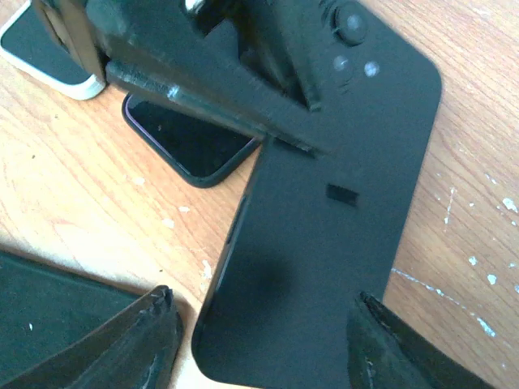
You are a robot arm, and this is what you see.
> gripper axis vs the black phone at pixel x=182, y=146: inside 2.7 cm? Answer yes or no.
No
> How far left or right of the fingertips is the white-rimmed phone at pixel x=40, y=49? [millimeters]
137 mm to the left
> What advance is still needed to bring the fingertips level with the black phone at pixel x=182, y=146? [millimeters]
~94 mm
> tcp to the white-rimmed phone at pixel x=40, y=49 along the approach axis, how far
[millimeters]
~139 mm
